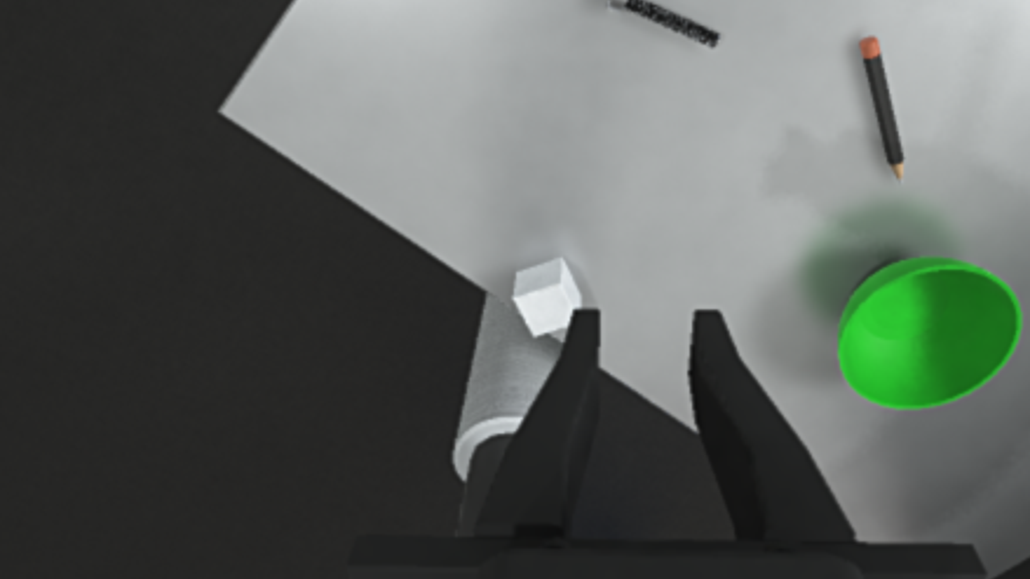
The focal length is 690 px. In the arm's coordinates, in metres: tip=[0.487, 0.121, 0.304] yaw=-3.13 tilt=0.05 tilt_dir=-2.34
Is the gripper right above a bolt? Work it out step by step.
Bolt: at (658, 15)
Spot straight below the gripper: (607, 50)
Error right in the picture: about 0.027 m
Error up in the picture: about 0.024 m
Picture right, in the arm's axes = (cos(yaw), sin(yaw)) = (cos(-3.13), sin(-3.13)) = (-1.000, -0.012)
Picture up, in the arm's axes = (-sin(yaw), cos(yaw)) = (0.012, -1.000)
Move = error right * picture right + error up * picture up = 0.027 * (-1.000, -0.012) + 0.024 * (0.012, -1.000) = (-0.027, -0.024) m
New position = tip + move = (0.487, 0.121) + (-0.027, -0.024) = (0.460, 0.097) m
Length of the move = sqrt((-0.027)^2 + (-0.024)^2) = 0.036 m
Lined up (within 0.02 m)? 0.036 >= 0.02, so no
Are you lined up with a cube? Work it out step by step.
Cube: at (545, 296)
Spot straight below the gripper: (607, 50)
Error right in the picture: about -0.039 m
Error up in the picture: about -0.152 m
Picture right, in the arm's axes = (cos(yaw), sin(yaw)) = (cos(-3.13), sin(-3.13)) = (-1.000, -0.012)
Picture up, in the arm's axes = (-sin(yaw), cos(yaw)) = (0.012, -1.000)
Move = error right * picture right + error up * picture up = -0.039 * (-1.000, -0.012) + (-0.152) * (0.012, -1.000) = (0.037, 0.152) m
New position = tip + move = (0.487, 0.121) + (0.037, 0.152) = (0.524, 0.273) m
Length of the move = sqrt(0.037^2 + 0.152^2) = 0.156 m
Lined up (within 0.02 m)? 0.156 >= 0.02, so no
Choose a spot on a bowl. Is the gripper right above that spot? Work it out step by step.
Bowl: at (927, 331)
Spot straight below the gripper: (607, 50)
Error right in the picture: about 0.237 m
Error up in the picture: about -0.205 m
Picture right, in the arm's axes = (cos(yaw), sin(yaw)) = (cos(-3.13), sin(-3.13)) = (-1.000, -0.012)
Picture up, in the arm's axes = (-sin(yaw), cos(yaw)) = (0.012, -1.000)
Move = error right * picture right + error up * picture up = 0.237 * (-1.000, -0.012) + (-0.205) * (0.012, -1.000) = (-0.239, 0.202) m
New position = tip + move = (0.487, 0.121) + (-0.239, 0.202) = (0.248, 0.323) m
Length of the move = sqrt((-0.239)^2 + 0.202^2) = 0.313 m
Lined up (within 0.02 m)? 0.313 >= 0.02, so no
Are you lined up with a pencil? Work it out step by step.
Pencil: at (883, 104)
Spot straight below the gripper: (607, 50)
Error right in the picture: about 0.167 m
Error up in the picture: about -0.030 m
Picture right, in the arm's axes = (cos(yaw), sin(yaw)) = (cos(-3.13), sin(-3.13)) = (-1.000, -0.012)
Picture up, in the arm's axes = (-sin(yaw), cos(yaw)) = (0.012, -1.000)
Move = error right * picture right + error up * picture up = 0.167 * (-1.000, -0.012) + (-0.030) * (0.012, -1.000) = (-0.167, 0.028) m
New position = tip + move = (0.487, 0.121) + (-0.167, 0.028) = (0.320, 0.149) m
Length of the move = sqrt((-0.167)^2 + 0.028^2) = 0.169 m
Lined up (within 0.02 m)? 0.169 >= 0.02, so no
